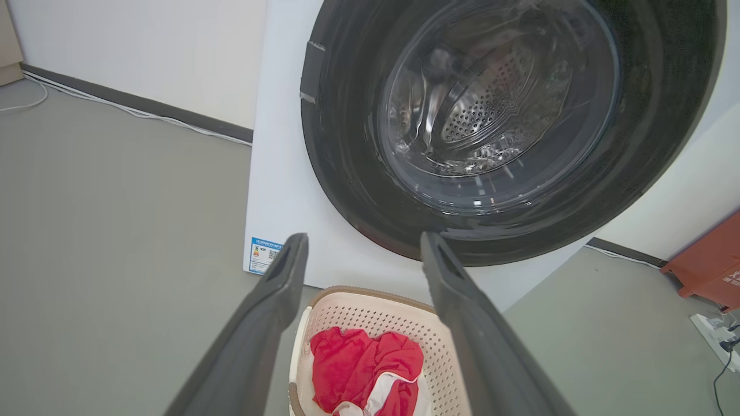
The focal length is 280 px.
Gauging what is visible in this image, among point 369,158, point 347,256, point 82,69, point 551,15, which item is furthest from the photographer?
point 82,69

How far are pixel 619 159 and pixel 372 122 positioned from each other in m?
0.357

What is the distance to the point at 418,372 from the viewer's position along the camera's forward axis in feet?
1.691

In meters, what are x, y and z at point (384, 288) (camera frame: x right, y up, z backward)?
(0.036, -0.159, -0.655)

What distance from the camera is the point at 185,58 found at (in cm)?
100.7

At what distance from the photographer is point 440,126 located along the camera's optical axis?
452mm

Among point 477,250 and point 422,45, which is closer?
point 422,45

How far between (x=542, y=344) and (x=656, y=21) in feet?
2.561

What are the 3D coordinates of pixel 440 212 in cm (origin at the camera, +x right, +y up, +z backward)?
(12.5, 1.3, -49.6)

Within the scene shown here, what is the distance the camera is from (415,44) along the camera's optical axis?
359mm

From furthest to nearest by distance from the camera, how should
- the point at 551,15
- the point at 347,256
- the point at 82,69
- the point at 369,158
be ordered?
the point at 82,69
the point at 347,256
the point at 369,158
the point at 551,15

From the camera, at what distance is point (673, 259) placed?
143.7 centimetres

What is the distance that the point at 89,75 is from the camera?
104.8cm

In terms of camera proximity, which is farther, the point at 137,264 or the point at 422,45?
the point at 137,264

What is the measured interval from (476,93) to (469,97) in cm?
1.1

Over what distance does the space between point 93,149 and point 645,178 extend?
1.283 metres

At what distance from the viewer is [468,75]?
0.400m

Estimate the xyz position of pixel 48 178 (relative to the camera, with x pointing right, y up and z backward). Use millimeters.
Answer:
(-816, 103, -685)

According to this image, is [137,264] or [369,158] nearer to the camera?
[369,158]

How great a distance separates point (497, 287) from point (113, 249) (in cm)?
86.3

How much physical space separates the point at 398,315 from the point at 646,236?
60.39 inches

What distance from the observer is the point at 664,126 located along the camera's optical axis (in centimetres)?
35.0

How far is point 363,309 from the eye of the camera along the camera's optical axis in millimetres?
572
